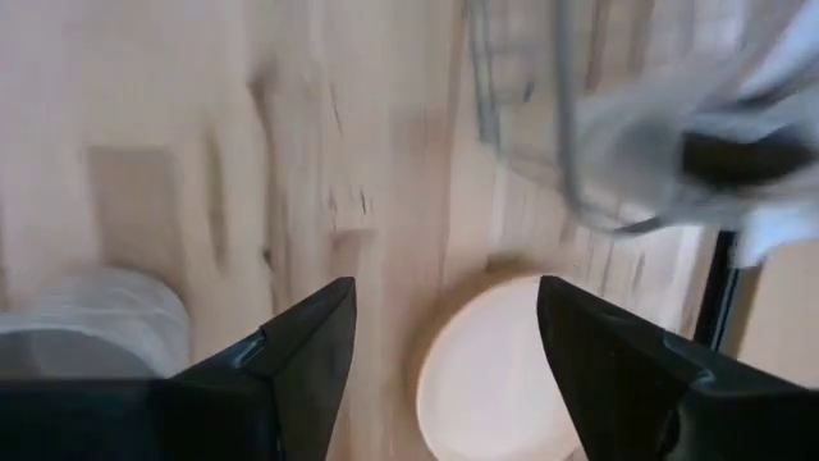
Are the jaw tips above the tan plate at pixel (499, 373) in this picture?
Yes.
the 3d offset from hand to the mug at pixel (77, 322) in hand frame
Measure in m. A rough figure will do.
It's 0.15 m left, 0.04 m down and 0.06 m forward.
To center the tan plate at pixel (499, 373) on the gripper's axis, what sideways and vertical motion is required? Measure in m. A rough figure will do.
Slide 0.06 m right and 0.18 m down.
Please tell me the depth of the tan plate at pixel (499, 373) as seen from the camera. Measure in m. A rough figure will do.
Estimated at 0.35 m.
